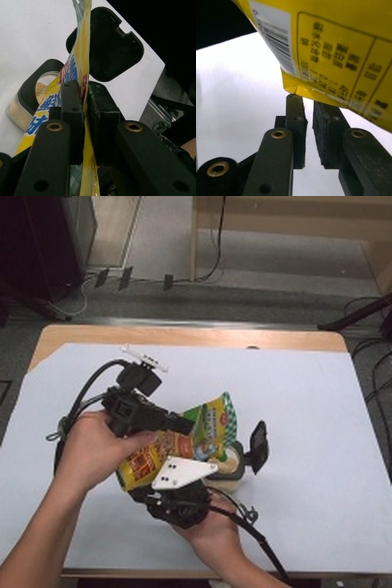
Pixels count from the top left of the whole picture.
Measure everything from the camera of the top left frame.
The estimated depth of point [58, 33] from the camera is fourteen inches.
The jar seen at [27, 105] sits eight inches from the camera.
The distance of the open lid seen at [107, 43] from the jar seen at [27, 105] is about four inches.
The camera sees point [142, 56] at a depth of eight inches.
